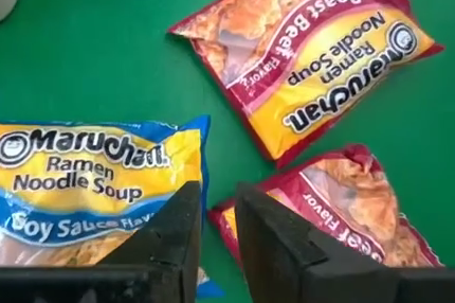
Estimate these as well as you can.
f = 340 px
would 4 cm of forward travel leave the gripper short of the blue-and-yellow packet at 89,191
yes
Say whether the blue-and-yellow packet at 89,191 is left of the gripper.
yes
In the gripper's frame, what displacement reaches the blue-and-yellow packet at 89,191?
6.0 cm to the left, 3.0 cm down, 5.6 cm forward
